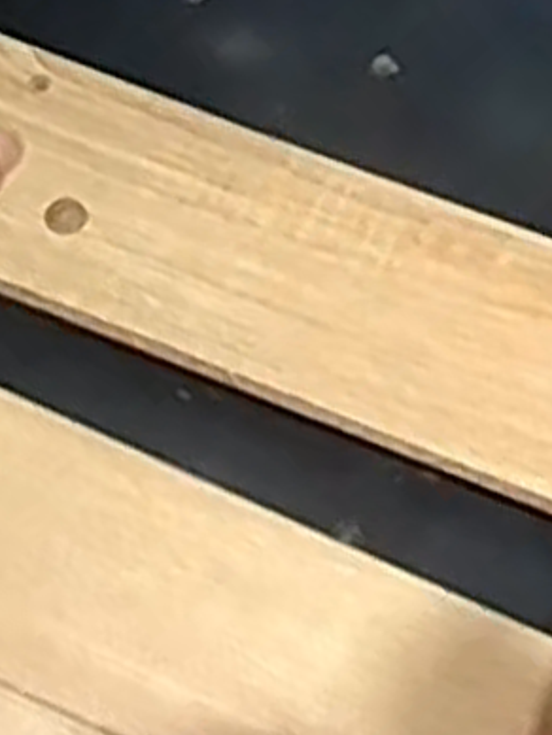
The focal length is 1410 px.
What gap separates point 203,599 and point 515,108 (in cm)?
24.4

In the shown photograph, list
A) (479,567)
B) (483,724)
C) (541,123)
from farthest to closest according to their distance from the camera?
(541,123) > (479,567) > (483,724)

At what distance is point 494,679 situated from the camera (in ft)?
1.505

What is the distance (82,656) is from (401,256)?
17.7 centimetres

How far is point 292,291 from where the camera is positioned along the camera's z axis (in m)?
0.494

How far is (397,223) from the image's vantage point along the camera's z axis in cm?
50.5

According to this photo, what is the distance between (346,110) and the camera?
57.5 cm

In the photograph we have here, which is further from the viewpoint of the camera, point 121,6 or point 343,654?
point 121,6

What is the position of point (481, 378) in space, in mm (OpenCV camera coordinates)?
(71, 4, 483)

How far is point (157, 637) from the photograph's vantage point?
46.3cm

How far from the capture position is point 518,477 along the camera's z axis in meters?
0.474

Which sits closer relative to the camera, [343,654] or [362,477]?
[343,654]

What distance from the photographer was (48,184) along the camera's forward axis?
509 mm

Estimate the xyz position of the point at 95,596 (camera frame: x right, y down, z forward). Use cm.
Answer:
(-6.0, 7.6, 46.8)

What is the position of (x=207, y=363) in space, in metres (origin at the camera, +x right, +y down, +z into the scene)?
(-0.023, -0.001, 0.484)

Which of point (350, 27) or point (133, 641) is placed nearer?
point (133, 641)

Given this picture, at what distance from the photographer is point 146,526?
1.568ft

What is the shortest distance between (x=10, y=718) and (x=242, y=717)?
75mm

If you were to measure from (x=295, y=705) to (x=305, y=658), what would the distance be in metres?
0.016

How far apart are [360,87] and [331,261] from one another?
0.109 m

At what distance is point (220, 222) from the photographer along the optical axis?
50.5 centimetres

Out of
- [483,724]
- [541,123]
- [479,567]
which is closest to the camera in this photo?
[483,724]
